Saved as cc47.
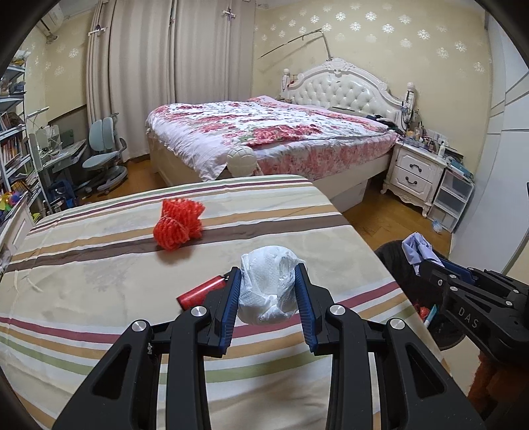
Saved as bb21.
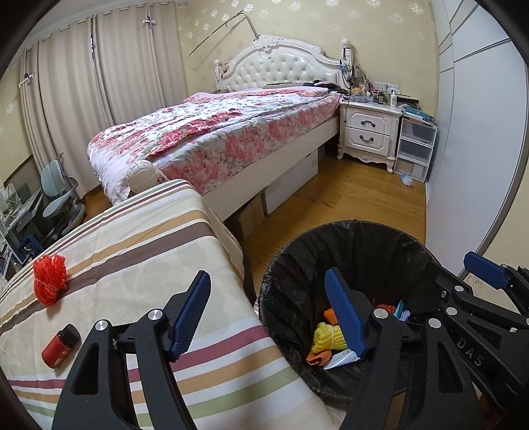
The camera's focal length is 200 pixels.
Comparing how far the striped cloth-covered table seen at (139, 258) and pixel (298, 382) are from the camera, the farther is the striped cloth-covered table seen at (139, 258).
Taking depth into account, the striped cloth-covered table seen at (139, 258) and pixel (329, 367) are 28.8 cm apart.
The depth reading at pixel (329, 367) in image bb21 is 22.0 cm.
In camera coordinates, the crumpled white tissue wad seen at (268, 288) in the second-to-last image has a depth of 10.6 cm.
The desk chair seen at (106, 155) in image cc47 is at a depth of 159.0 cm.
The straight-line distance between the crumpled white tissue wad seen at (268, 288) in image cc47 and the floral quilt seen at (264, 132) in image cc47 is 75.4 cm.
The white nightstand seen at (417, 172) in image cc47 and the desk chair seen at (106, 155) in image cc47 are 307.8 cm apart.
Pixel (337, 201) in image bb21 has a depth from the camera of 127.2 cm.
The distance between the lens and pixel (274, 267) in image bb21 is 26.4 cm.
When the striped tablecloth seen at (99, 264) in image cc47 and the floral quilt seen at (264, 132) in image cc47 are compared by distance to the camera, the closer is the striped tablecloth.
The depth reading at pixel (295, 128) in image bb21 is 104.6 cm.
